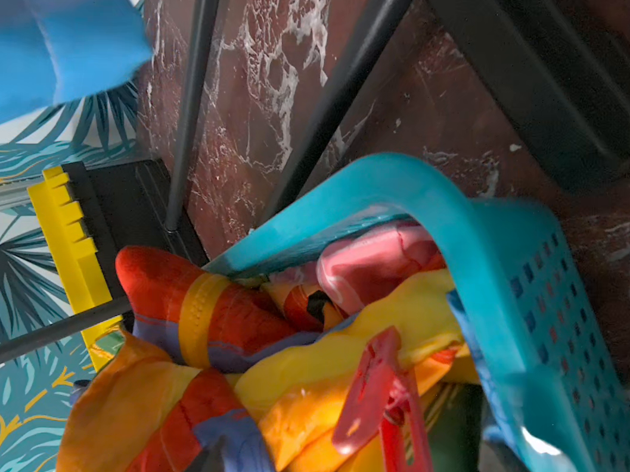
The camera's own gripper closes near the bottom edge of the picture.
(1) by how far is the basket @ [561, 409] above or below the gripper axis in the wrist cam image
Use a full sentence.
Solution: For the arm to point straight at the basket @ [561, 409], its up/down shift in the gripper's own frame is 0.3 centimeters up.
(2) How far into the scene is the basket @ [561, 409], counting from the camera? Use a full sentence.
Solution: The z-distance from the camera to the basket @ [561, 409] is 10.4 centimeters.
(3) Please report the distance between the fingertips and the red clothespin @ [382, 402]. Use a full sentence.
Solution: From the end effector fingertips to the red clothespin @ [382, 402] it is 2.7 centimeters.
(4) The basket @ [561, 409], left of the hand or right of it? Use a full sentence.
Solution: The lateral correction needed for the basket @ [561, 409] is to the right.
